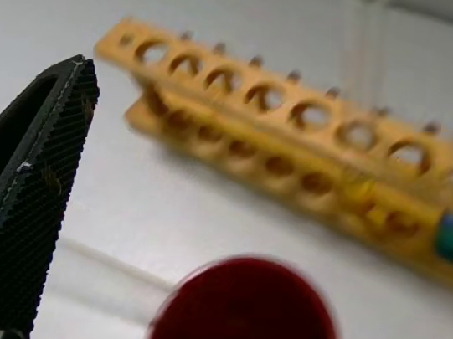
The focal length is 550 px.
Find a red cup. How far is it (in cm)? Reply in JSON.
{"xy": [240, 323], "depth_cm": 26.5}
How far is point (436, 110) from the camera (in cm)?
40.2
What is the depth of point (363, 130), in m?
0.29
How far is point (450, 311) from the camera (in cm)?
30.4
